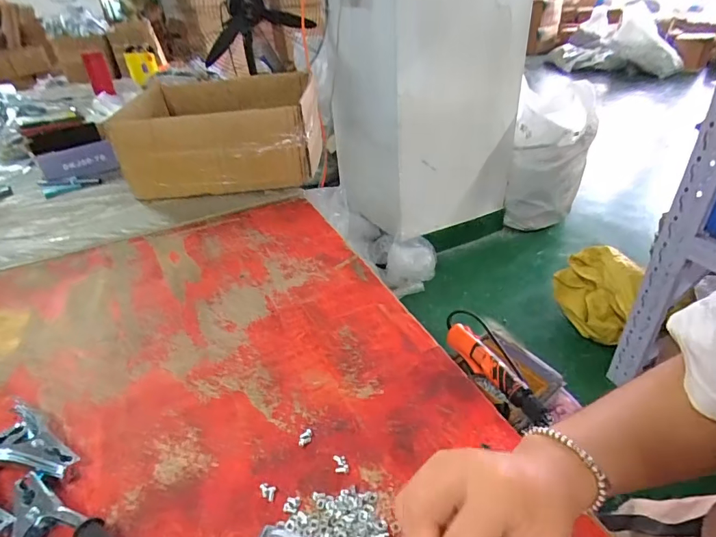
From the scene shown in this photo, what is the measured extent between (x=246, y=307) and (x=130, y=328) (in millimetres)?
151

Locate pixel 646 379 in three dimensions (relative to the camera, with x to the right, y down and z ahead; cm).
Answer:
(22.2, 8.6, 32.8)

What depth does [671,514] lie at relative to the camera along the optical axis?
37.2cm

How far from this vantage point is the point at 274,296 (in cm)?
60.5

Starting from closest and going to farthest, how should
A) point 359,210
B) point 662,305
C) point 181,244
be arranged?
point 181,244
point 662,305
point 359,210

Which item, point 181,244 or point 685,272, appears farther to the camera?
point 685,272

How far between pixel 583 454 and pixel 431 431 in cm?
15.7

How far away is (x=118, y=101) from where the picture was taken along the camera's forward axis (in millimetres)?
1395

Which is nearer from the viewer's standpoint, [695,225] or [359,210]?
[695,225]

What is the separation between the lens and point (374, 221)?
211.2cm

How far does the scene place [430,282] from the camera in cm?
204.4

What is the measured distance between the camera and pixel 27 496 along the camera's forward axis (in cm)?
36.4

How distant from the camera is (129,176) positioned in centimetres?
91.9

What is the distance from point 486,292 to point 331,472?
1605mm

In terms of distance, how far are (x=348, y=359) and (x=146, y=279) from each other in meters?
0.38

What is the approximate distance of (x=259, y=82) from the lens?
3.788ft

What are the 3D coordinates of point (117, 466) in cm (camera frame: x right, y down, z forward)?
(-22.7, 18.6, 40.1)

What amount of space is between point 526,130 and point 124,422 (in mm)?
1905

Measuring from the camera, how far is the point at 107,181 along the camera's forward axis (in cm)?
104.4

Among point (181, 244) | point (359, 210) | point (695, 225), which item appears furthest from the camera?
point (359, 210)

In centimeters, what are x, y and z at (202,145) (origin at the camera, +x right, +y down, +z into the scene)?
(-32.4, -25.5, 88.4)

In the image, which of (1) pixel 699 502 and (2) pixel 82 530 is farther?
(1) pixel 699 502

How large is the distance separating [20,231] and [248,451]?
75.9 centimetres
